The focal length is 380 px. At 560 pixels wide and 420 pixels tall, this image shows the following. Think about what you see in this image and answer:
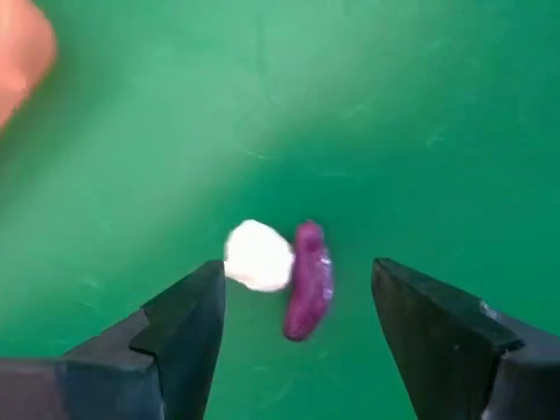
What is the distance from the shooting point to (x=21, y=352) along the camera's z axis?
205mm

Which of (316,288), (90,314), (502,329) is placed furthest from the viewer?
(90,314)

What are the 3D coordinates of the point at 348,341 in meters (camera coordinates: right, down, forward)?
(0.036, 0.070, 0.203)

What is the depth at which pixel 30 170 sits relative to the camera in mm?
188

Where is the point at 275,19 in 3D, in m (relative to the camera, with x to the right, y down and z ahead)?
(-0.002, -0.089, 0.177)

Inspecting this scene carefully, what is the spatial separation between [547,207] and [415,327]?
153 mm

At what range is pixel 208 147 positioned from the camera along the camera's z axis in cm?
18.6

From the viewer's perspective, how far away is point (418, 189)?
0.190 m

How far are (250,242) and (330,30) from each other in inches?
4.13

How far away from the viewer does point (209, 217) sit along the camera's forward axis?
0.192m

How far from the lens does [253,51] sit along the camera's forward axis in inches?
7.04

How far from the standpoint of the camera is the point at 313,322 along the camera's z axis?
0.584ft

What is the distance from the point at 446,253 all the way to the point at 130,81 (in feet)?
0.588

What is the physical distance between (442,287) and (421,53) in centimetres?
13.4

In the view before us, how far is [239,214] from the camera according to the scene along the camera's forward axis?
19.2cm

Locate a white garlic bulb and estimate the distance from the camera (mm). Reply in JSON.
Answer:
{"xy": [259, 256], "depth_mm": 166}

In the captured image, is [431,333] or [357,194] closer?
[431,333]

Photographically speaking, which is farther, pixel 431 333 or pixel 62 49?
pixel 62 49
